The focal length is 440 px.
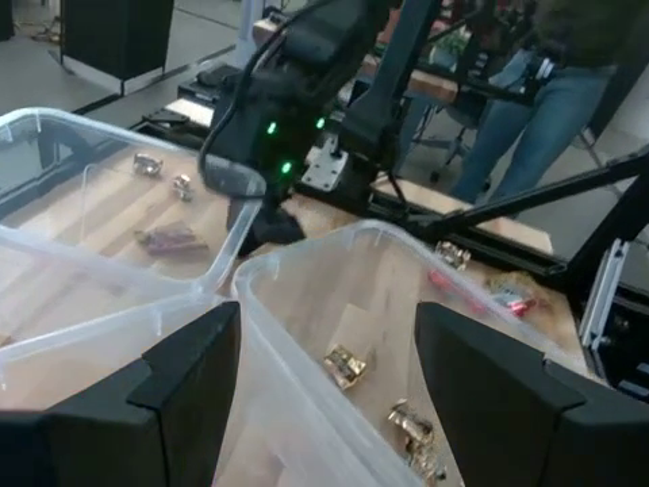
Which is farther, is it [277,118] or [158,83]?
[158,83]

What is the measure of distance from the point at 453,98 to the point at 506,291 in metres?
1.154

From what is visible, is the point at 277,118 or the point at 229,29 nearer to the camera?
the point at 277,118

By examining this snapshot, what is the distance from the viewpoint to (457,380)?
0.087 m

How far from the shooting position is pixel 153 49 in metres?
3.137

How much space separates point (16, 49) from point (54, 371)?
382.7cm

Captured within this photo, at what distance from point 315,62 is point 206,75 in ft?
5.960

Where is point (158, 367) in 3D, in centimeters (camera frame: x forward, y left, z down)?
(6.8, 2.6, 2.0)

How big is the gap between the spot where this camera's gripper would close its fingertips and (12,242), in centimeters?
26.6

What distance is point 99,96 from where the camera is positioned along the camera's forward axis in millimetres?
2888

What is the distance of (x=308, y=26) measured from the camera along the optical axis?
0.380 m

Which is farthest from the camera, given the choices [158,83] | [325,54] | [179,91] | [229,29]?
[229,29]

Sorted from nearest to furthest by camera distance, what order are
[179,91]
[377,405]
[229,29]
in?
[377,405], [179,91], [229,29]

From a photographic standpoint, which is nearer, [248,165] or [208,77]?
[248,165]

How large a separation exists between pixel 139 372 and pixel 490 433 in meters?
0.059

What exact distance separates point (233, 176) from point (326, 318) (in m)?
0.203

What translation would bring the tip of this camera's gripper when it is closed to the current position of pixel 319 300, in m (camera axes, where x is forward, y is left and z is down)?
(0.423, 0.009, 0.050)

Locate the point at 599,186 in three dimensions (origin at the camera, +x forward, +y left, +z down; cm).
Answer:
(61.2, -36.9, -7.7)

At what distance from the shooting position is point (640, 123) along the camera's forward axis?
4.346 metres

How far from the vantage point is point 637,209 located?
613 mm

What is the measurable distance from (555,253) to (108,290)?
0.684 m

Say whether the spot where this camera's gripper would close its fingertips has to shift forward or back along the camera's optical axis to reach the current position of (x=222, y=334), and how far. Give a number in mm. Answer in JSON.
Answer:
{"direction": "back", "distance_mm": 25}

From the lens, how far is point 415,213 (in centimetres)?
72.3

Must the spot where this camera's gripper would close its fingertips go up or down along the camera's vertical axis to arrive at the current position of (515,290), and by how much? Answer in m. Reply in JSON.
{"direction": "down", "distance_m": 0.047}

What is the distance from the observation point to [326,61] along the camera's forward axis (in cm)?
38.2

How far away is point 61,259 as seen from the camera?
27.9cm

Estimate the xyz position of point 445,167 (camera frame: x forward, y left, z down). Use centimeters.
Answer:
(318.0, -85.2, -54.3)
